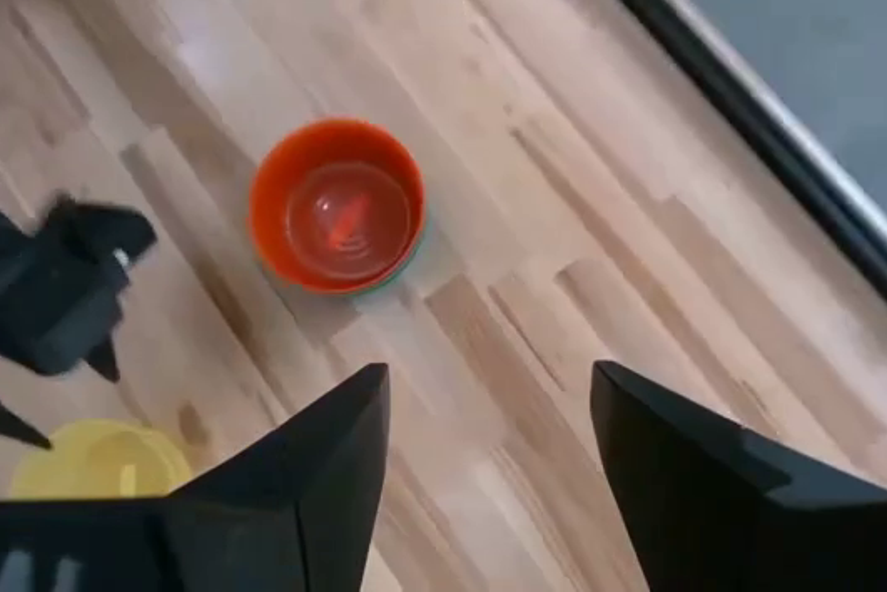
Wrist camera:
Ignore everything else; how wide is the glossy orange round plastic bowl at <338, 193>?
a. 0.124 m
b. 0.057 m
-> a
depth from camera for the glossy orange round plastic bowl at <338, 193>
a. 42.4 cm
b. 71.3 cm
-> a
